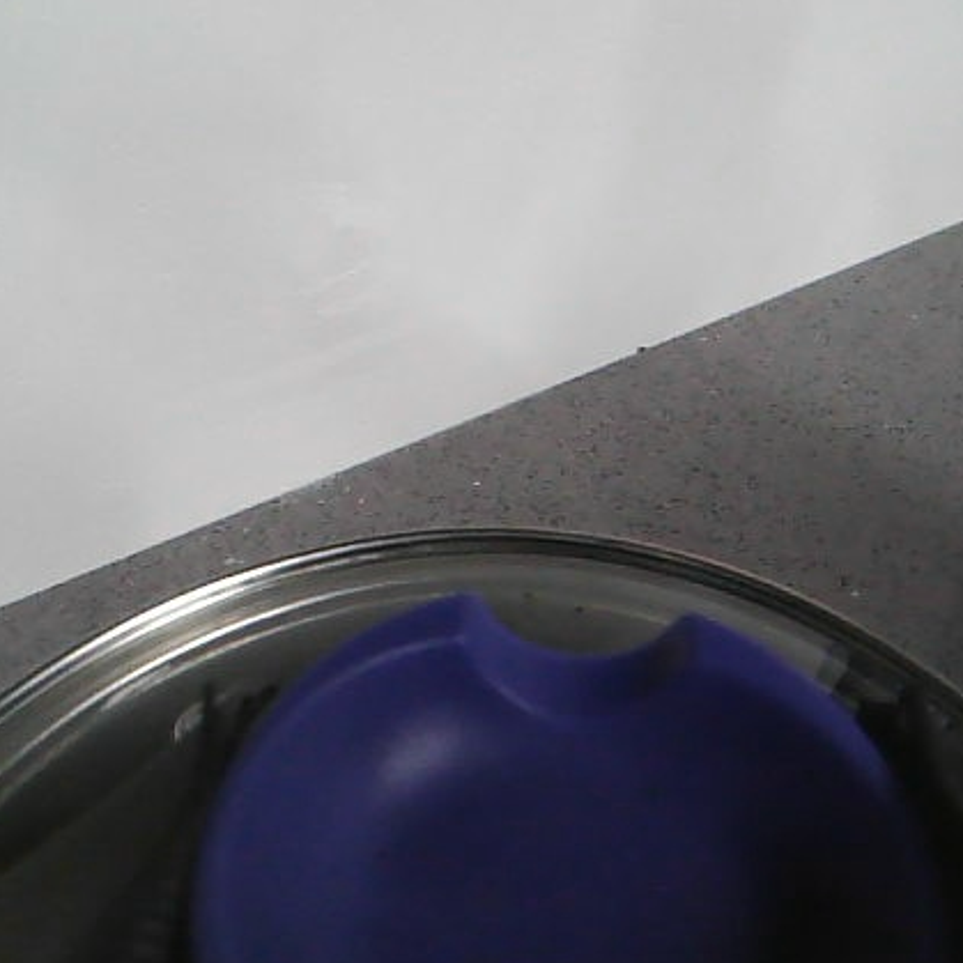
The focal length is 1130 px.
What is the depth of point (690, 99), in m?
0.448
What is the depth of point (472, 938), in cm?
9.1
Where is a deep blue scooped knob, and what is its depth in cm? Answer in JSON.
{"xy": [486, 837], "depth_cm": 9.5}
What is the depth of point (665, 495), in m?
0.435
